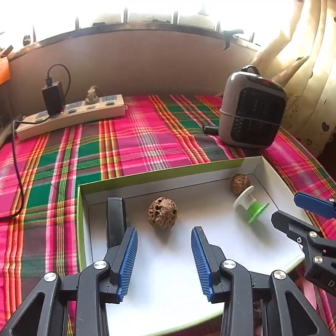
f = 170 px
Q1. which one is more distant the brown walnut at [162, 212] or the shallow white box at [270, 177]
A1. The shallow white box lies farther out.

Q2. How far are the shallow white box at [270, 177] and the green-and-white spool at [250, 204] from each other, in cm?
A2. Straight line: 6.8 cm.

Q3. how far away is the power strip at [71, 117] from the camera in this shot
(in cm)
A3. Roughly 29.3 cm from the viewpoint.

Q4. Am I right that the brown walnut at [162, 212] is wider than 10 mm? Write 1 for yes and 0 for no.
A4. 1

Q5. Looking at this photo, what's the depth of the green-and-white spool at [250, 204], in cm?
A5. About 17.5 cm.

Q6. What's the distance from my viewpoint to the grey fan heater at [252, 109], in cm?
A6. 22.4 cm.

